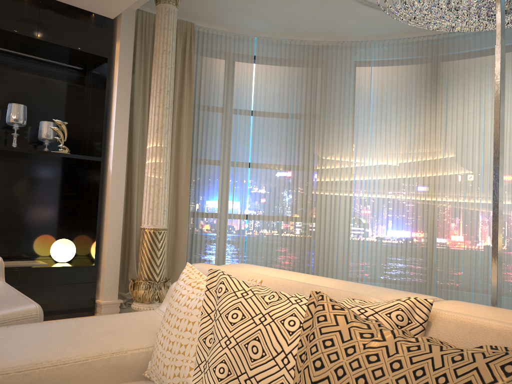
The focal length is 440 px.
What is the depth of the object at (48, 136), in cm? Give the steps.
Opposite edges: (47, 121), (47, 151)
Actual size ≈ 27.3 cm
Size in pixels = 151 − 121 = 30 px
Distance from the camera = focal length × actual size / size in pixels = 440 × 27.3 / 30 = 400.4 cm
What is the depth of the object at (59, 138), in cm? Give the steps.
Opposite edges: (59, 120), (61, 152)
Actual size ≈ 28.5 cm
Size in pixels = √((61 − 59)² + (152 − 120)²) = 32 px
Distance from the camera = focal length × actual size / size in pixels = 440 × 28.5 / 32 = 391.9 cm
